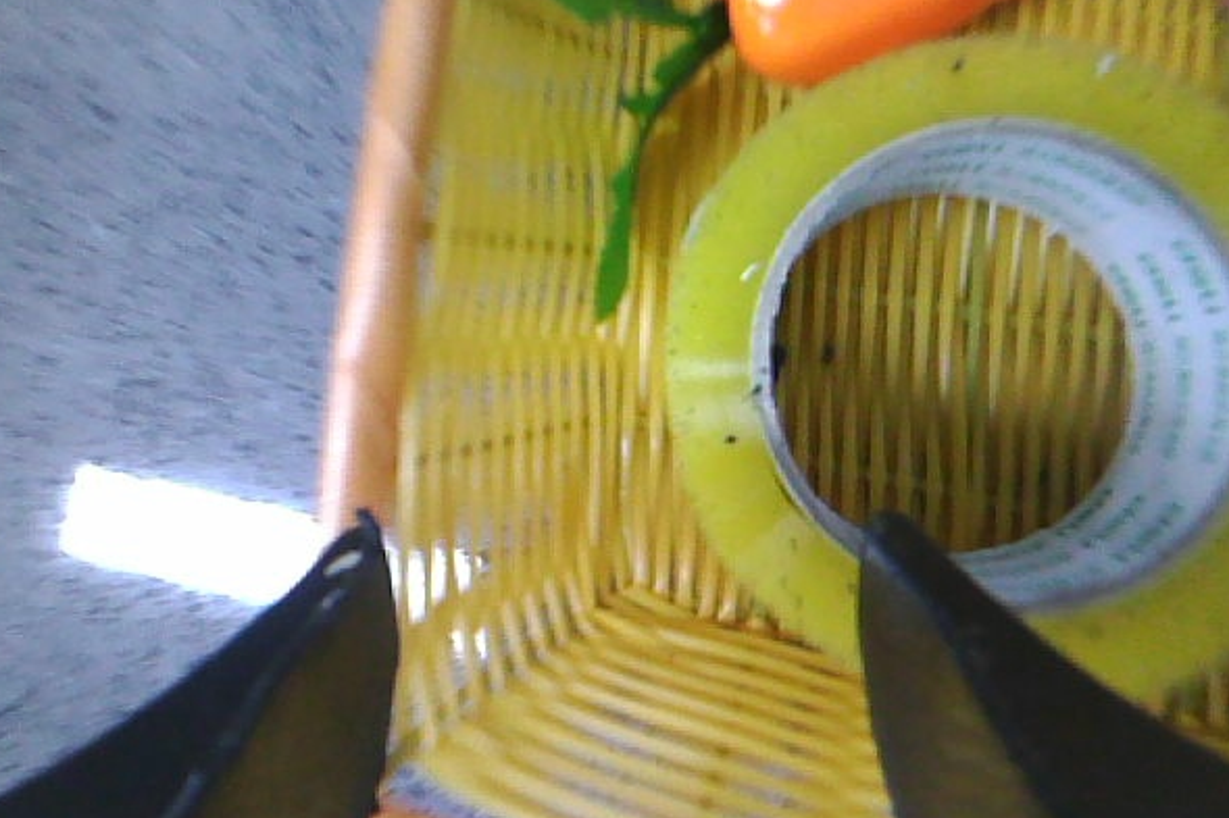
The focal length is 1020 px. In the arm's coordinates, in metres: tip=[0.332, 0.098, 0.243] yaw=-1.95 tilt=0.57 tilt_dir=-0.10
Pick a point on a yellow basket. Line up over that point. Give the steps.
Yellow basket: at (598, 687)
Where the gripper would land: (704, 553)
Gap right in the picture ≈ -0.020 m
Gap up in the picture ≈ -0.024 m
Picture right, in the arm's axes = (cos(yaw), sin(yaw)) = (cos(-1.95), sin(-1.95)) = (-0.370, -0.929)
Picture up, in the arm's axes = (-sin(yaw), cos(yaw)) = (0.929, -0.370)
Move = gap right * picture right + gap up * picture up = -0.020 * (-0.370, -0.929) + (-0.024) * (0.929, -0.370) = (-0.015, 0.027) m
Goal = tip + move = (0.332, 0.098) + (-0.015, 0.027) = (0.317, 0.125) m
Distance to move = sqrt((-0.015)^2 + 0.027^2) = 0.031 m
Lined up before the move (within 0.02 m)? 0.031 >= 0.02, so no
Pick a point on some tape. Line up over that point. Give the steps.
Tape: at (1150, 583)
Where the gripper would land: (704, 553)
Gap right in the picture ≈ 0.078 m
Gap up in the picture ≈ -0.006 m
Picture right, in the arm's axes = (cos(yaw), sin(yaw)) = (cos(-1.95), sin(-1.95)) = (-0.370, -0.929)
Picture up, in the arm's axes = (-sin(yaw), cos(yaw)) = (0.929, -0.370)
Move = gap right * picture right + gap up * picture up = 0.078 * (-0.370, -0.929) + (-0.006) * (0.929, -0.370) = (-0.034, -0.070) m
Goal = tip + move = (0.332, 0.098) + (-0.034, -0.070) = (0.298, 0.028) m
Distance to move = sqrt((-0.034)^2 + (-0.070)^2) = 0.078 m
Lined up before the move (within 0.02 m)? 0.078 >= 0.02, so no
